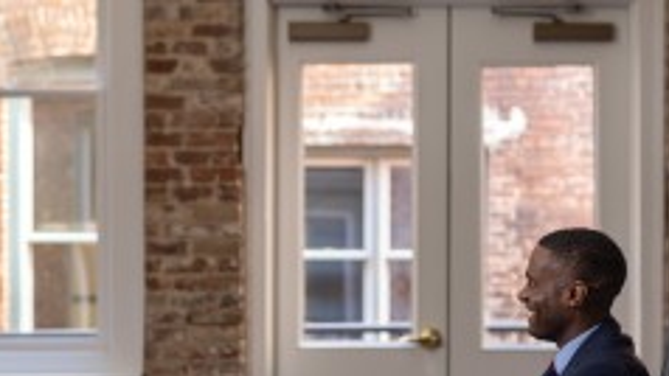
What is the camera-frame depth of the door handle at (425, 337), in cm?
817.2
